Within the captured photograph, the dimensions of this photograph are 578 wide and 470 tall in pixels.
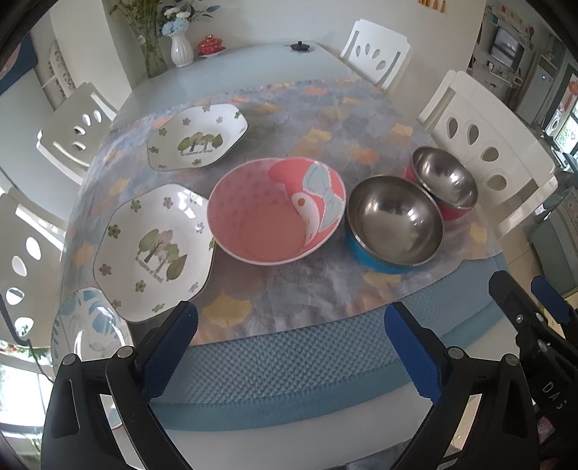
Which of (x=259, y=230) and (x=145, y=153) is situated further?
(x=145, y=153)

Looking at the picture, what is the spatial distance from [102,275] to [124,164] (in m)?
0.266

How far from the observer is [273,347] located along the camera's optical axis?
22.9 cm

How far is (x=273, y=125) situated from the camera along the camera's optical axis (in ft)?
1.339

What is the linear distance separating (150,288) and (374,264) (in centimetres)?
27.5

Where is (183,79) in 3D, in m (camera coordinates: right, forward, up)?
(-0.350, 0.584, 0.521)

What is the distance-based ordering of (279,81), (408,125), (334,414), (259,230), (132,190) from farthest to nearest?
(279,81), (408,125), (132,190), (259,230), (334,414)

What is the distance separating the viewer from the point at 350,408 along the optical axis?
19.4 cm

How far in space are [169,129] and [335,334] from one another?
450 mm

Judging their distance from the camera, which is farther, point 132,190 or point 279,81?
point 279,81

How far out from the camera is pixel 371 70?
2.004ft

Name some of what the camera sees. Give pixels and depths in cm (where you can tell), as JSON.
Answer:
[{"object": "blue shell", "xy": [395, 223], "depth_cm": 27.1}, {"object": "small black lid", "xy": [300, 47], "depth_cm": 68.1}, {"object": "pink bowl", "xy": [276, 209], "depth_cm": 30.7}, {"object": "red shell", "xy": [444, 181], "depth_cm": 29.6}, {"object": "blue-patterned plate", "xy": [88, 326]}, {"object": "red lidded cup", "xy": [211, 45]}]

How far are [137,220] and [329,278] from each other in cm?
28.8

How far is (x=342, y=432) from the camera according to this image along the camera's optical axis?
179 mm

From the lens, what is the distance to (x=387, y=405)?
0.191 meters

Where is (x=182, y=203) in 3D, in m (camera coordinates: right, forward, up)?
(-0.148, 0.297, 0.044)

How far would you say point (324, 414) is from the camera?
192 mm

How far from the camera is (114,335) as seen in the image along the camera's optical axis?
8.33 inches
